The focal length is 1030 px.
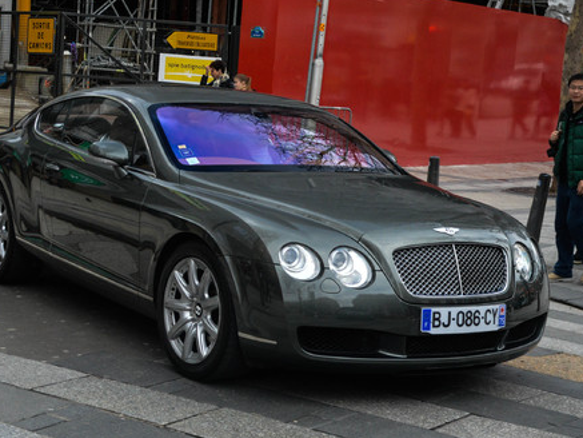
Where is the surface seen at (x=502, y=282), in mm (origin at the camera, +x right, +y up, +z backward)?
(1048, -315, -5138)

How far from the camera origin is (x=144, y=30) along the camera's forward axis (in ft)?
61.6

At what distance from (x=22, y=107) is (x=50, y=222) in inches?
586

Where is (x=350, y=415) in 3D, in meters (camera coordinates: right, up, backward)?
(0.27, -0.91, -4.77)

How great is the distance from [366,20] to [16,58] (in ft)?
22.9

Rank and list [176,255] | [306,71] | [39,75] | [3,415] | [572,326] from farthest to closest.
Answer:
[39,75]
[306,71]
[572,326]
[176,255]
[3,415]

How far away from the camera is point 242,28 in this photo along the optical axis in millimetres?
17017

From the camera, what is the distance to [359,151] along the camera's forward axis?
648cm

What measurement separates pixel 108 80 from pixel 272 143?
14.0 m

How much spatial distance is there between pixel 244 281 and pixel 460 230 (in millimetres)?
1110

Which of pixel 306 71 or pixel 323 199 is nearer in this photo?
pixel 323 199

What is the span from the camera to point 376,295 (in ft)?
15.6

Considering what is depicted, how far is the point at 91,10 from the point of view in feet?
99.3

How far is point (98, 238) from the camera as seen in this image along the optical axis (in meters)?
6.02

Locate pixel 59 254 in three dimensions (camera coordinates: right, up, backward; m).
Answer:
(-1.46, -0.22, -6.42)

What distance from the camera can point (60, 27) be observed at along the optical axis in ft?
63.5

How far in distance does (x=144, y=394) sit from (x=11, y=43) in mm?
17388

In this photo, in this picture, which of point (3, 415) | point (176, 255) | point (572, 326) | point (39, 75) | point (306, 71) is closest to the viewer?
point (3, 415)

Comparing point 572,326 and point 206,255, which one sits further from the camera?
point 572,326

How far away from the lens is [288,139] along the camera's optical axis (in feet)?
20.2

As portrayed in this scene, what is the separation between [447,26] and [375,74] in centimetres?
222

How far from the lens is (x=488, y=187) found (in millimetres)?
17471

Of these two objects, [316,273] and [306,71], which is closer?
[316,273]
